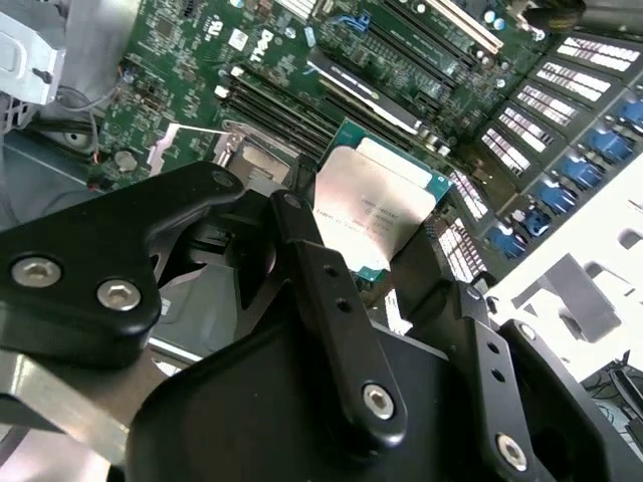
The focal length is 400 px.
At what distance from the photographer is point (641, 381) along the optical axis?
5.776 feet

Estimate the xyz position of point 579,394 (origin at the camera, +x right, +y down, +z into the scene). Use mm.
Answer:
(62, 37, 95)

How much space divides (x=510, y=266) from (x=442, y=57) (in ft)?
0.575

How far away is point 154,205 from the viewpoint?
0.291ft

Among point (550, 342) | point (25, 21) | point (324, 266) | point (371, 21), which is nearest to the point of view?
point (324, 266)

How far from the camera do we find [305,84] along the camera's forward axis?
330 mm

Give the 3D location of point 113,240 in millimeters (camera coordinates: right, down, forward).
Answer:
(-39, 0, 75)

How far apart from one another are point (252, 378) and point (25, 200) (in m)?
0.348

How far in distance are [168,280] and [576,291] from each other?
366 millimetres

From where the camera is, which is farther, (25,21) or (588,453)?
(25,21)

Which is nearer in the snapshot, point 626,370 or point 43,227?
point 43,227

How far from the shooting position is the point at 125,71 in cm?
32.1

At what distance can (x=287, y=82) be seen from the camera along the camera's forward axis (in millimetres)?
329

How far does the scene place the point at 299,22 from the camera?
30.4 centimetres

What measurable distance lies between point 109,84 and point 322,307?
359 millimetres

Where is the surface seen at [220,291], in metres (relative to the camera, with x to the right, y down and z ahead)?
(-0.093, 0.049, 0.370)

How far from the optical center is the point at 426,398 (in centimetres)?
7.9

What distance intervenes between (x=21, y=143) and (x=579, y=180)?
457mm

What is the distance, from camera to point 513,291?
24.9 centimetres

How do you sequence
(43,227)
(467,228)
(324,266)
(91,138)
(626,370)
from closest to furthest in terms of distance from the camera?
(43,227) → (324,266) → (467,228) → (91,138) → (626,370)

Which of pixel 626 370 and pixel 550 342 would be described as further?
pixel 626 370

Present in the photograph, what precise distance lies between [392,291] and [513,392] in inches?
12.32

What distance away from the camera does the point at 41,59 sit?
0.247 m
